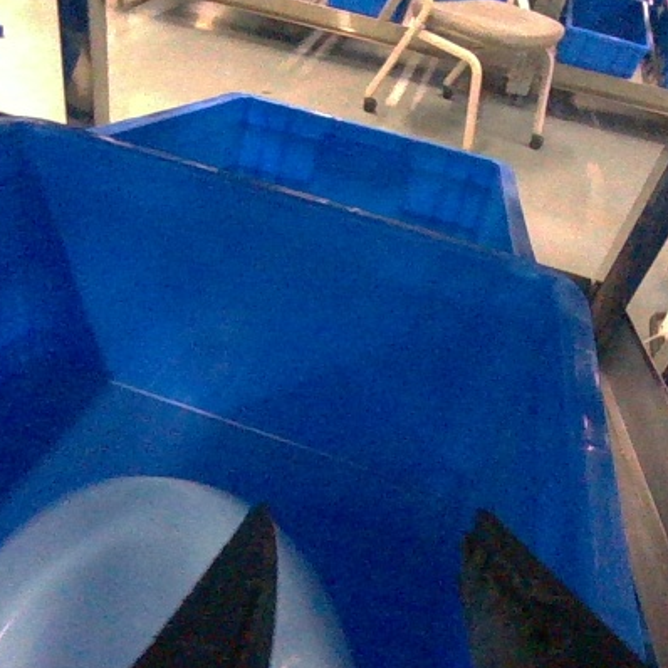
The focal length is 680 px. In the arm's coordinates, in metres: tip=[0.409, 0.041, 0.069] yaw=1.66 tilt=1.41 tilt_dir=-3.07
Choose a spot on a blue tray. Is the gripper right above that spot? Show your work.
Blue tray: pixel (19, 313)
Going straight down, the gripper lands: below the image
Offset right in the image ~ -0.169 m
Offset up in the image ~ 0.281 m
Image right, in the arm's axes = (cos(yaw), sin(yaw)) = (cos(1.66), sin(1.66)) = (-0.089, 0.996)
Image up, in the arm's axes = (-sin(yaw), cos(yaw)) = (-0.996, -0.089)
Move = offset right * image right + offset up * image up = -0.169 * (-0.089, 0.996) + 0.281 * (-0.996, -0.089) = (-0.265, -0.193) m
New position = tip + move = (0.409, 0.041) + (-0.265, -0.193) = (0.144, -0.152) m
Distance to move = sqrt((-0.265)**2 + (-0.193)**2) = 0.328 m
Lined up (within 0.02 m)? 0.328 >= 0.02, so no
